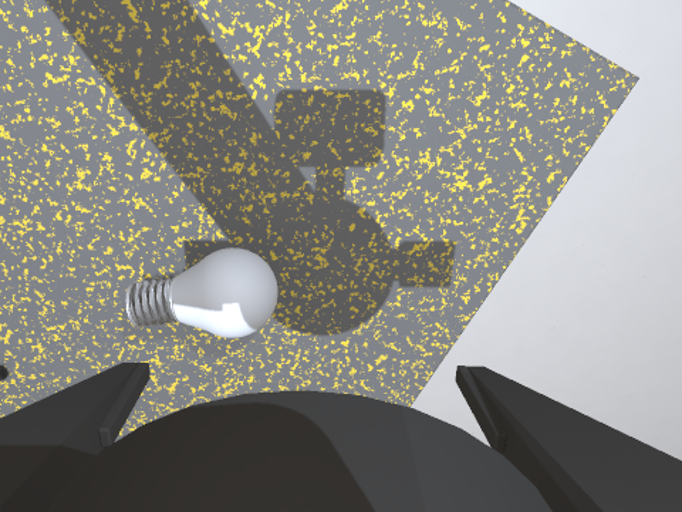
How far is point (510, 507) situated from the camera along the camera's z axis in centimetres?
4.7

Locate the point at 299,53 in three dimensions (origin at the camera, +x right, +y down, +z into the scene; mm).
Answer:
(-22, -103, 237)

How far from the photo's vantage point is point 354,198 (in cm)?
26.8

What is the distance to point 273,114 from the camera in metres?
0.247

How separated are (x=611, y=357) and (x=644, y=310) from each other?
14.5 centimetres

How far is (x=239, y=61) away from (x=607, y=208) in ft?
3.645

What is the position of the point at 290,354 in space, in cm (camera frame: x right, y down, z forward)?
(-3.3, 6.4, 30.2)

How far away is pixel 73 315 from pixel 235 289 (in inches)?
4.92

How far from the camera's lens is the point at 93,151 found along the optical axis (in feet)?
0.801

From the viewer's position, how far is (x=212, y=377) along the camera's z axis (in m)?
0.303

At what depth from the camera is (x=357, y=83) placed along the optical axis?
0.245 meters

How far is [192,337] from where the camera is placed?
0.955ft

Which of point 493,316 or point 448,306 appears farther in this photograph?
point 493,316

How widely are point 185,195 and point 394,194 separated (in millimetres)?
119

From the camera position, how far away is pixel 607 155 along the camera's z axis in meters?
1.085
